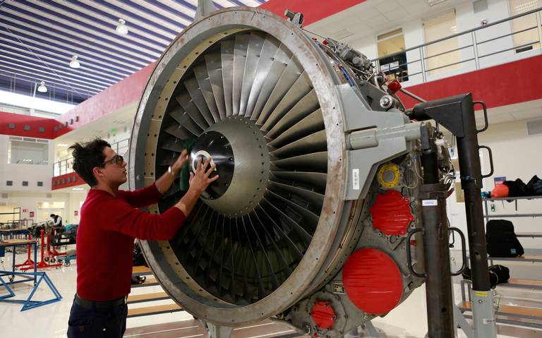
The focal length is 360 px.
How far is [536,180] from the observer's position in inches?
203

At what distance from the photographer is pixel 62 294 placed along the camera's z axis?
6809mm

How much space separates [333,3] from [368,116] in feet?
28.4

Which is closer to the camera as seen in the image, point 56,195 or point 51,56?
point 51,56

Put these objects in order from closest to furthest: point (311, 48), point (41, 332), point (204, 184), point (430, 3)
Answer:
point (311, 48) → point (204, 184) → point (41, 332) → point (430, 3)

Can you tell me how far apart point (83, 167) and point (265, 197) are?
3.76 ft

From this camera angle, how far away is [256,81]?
2.21 meters

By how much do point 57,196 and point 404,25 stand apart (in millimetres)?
22759

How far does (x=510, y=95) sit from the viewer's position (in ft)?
23.1

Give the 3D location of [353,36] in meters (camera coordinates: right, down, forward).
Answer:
(2.52, -4.07, 11.05)

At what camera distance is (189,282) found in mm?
2266

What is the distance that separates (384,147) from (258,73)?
103cm

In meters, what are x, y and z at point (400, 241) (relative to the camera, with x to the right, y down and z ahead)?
(0.61, 0.34, 1.70)

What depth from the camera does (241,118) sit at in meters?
2.22

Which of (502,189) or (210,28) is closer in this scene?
(210,28)

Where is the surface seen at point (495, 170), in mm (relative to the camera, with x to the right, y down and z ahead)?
(5742, 36, 9234)

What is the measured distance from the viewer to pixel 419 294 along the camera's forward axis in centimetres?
612

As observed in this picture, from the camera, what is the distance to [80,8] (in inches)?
515

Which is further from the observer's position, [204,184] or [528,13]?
[528,13]

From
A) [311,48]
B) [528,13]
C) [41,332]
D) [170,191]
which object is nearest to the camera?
[311,48]

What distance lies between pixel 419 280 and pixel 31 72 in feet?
75.4

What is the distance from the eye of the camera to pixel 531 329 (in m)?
4.31

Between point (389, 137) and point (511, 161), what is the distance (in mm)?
9410
